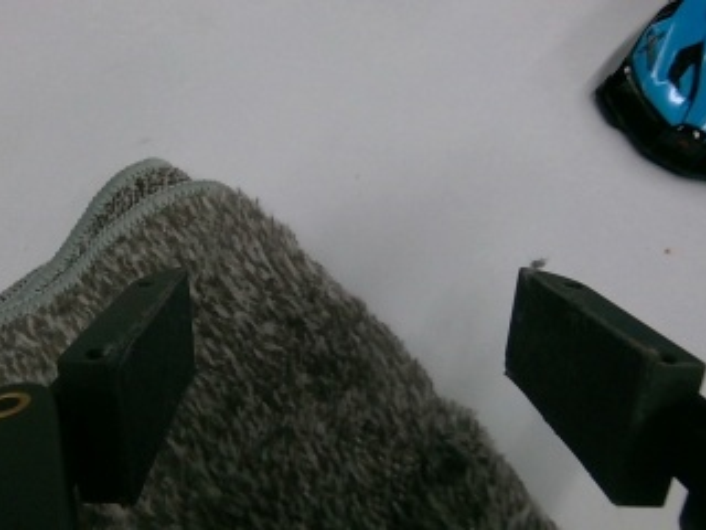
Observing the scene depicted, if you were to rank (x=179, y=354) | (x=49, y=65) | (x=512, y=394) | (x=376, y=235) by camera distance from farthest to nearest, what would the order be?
1. (x=49, y=65)
2. (x=376, y=235)
3. (x=512, y=394)
4. (x=179, y=354)

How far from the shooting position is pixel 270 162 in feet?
0.559

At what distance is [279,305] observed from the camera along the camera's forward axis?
0.102m

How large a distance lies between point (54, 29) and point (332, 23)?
0.124 meters

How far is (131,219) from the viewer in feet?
0.358

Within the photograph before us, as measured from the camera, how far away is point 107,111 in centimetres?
17.9

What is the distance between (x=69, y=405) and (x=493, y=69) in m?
0.187

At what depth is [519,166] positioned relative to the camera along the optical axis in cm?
17.2

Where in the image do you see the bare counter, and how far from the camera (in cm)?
[283, 100], 18.3 cm

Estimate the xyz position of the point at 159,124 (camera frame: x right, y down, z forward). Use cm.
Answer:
(-7.4, -5.4, 17.7)

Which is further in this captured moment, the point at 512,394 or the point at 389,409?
the point at 512,394

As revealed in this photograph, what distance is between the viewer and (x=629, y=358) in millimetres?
73

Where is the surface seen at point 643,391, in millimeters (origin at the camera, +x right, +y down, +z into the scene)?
(40, 18, 70)

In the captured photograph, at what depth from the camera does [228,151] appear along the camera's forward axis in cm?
17.2

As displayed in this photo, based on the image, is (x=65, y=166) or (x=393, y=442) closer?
(x=393, y=442)

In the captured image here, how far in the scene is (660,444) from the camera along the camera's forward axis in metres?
0.072

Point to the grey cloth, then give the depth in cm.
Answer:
(283,422), 9.0 cm

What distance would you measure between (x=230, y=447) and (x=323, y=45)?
166 millimetres

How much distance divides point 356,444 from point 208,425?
0.094ft
